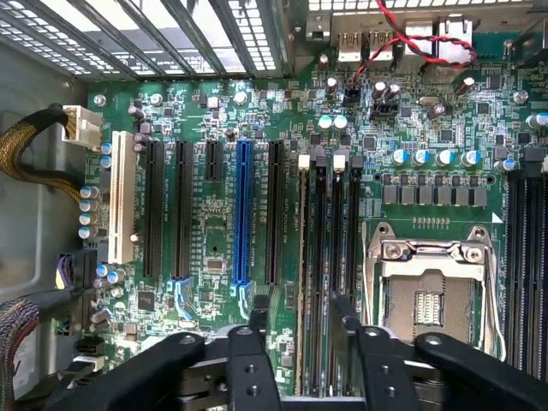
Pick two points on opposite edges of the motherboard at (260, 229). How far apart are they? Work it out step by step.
True size ~ 27.7 cm
Endpoints: (92, 248), (525, 201)
Size in pixels = sqrt((525 - 92)**2 + (248 - 201)**2) = 436 px
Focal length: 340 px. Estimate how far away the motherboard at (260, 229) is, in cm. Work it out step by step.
Distance = focal length * true size / size in pixels = 340 * 27.7 / 436 = 21.6 cm
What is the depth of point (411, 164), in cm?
20.6
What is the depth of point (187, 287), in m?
0.223
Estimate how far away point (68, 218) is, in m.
0.224
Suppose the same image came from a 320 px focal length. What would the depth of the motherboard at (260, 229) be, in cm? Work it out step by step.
Distance = focal length * true size / size in pixels = 320 * 27.7 / 436 = 20.3 cm
